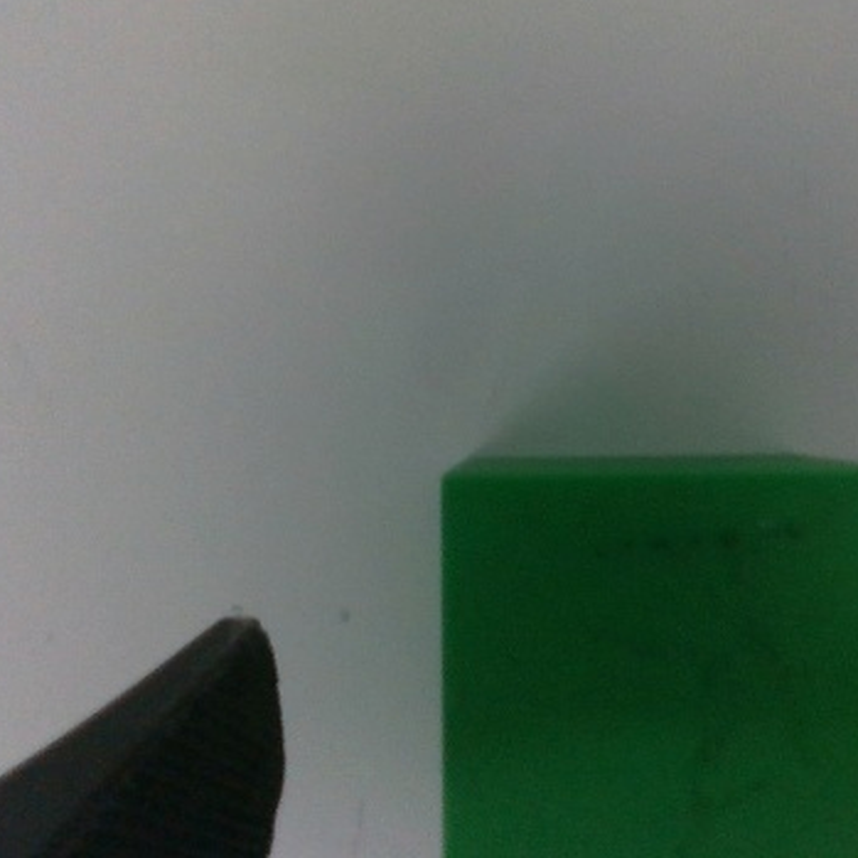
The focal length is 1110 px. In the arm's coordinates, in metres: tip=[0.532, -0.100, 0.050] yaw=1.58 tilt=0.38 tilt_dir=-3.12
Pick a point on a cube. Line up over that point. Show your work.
Cube: at (674, 650)
Going straight down, the gripper lands at: (620, 709)
Gap right in the picture ≈ 0.006 m
Gap up in the picture ≈ 0.007 m
Picture right, in the arm's axes = (cos(yaw), sin(yaw)) = (cos(1.58), sin(1.58)) = (-0.009, 1.000)
Picture up, in the arm's axes = (-sin(yaw), cos(yaw)) = (-1.000, -0.009)
Move = gap right × picture right + gap up × picture up = 0.006 × (-0.009, 1.000) + 0.007 × (-1.000, -0.009) = (-0.007, 0.006) m
New position = tip + move = (0.532, -0.100) + (-0.007, 0.006) = (0.525, -0.094) m
Distance to move = √((-0.007)² + 0.006²) = 0.009 m
Lined up before moving (within 0.02 m)? 0.009 < 0.02, so yes
